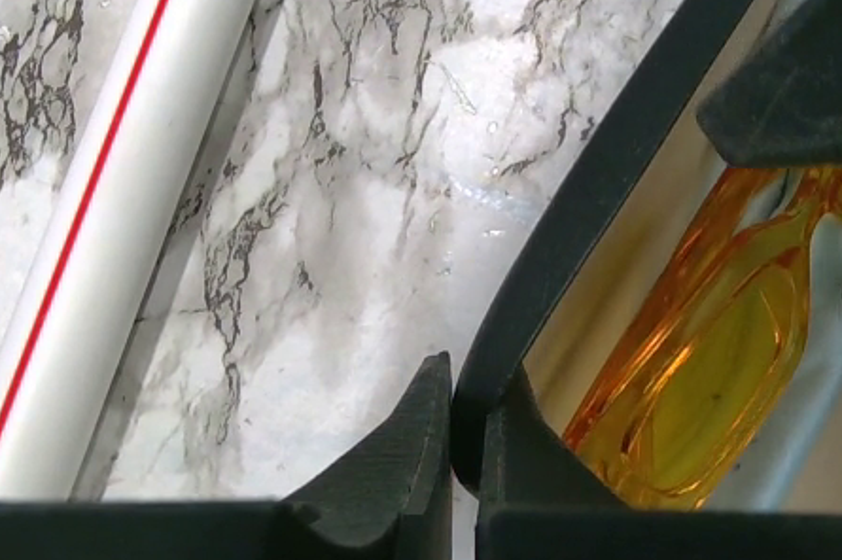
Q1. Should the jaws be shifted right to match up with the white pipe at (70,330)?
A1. no

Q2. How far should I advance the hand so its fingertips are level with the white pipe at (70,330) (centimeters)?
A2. About 1.9 cm.

